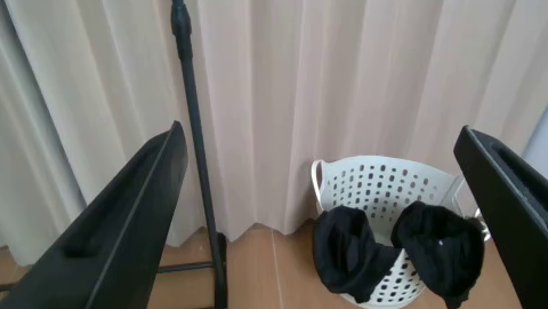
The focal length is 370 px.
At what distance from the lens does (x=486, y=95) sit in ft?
3.386

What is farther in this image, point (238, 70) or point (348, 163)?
point (348, 163)

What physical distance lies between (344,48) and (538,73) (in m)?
0.584

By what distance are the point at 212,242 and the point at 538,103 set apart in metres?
1.040

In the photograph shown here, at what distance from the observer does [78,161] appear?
100.8cm

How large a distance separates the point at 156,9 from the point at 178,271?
0.793 metres

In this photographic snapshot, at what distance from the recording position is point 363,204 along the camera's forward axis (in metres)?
1.278

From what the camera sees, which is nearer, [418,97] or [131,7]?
[131,7]

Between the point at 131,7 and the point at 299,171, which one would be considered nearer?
the point at 131,7

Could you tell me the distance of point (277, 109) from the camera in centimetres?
102.7

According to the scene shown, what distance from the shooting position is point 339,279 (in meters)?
0.931

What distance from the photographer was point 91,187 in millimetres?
1072

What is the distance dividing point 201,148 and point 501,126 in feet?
3.058

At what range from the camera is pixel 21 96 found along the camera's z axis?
0.886m

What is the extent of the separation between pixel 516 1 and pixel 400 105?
378 mm

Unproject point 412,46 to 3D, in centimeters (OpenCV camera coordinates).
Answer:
(36.1, -28.0, 94.0)

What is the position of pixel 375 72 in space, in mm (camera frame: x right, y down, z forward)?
(272, -218, 977)

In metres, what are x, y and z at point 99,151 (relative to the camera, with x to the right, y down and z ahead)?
(-0.474, -0.008, 1.037)

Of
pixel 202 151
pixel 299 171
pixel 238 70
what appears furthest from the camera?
pixel 299 171

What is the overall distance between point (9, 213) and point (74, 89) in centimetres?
45.8

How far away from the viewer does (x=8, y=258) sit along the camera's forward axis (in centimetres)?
125.7

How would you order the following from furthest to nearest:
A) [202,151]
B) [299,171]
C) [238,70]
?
[299,171], [238,70], [202,151]

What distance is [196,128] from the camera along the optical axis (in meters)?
0.796
